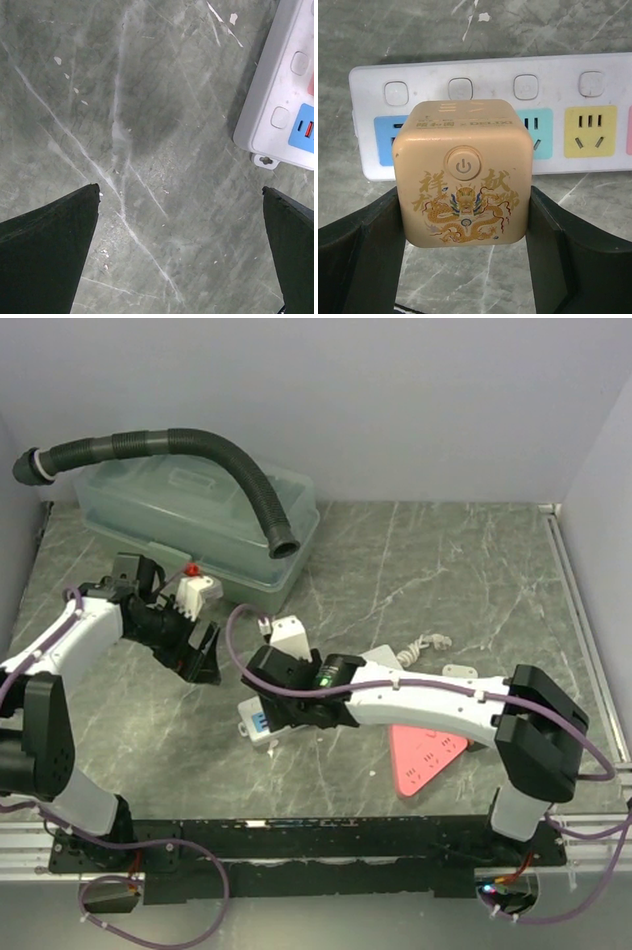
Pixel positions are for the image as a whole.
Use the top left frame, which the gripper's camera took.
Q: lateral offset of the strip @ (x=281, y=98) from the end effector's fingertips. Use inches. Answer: 2.8 inches to the right
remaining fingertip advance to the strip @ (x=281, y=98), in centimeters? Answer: Roughly 8.6 centimeters
